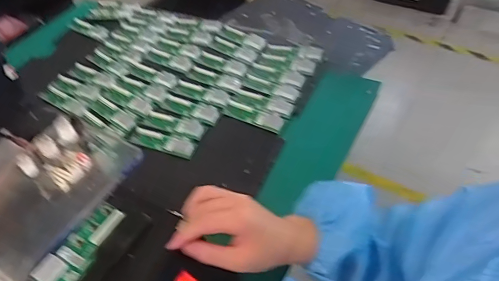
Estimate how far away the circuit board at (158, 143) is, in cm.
59.4
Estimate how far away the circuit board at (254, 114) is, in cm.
62.3
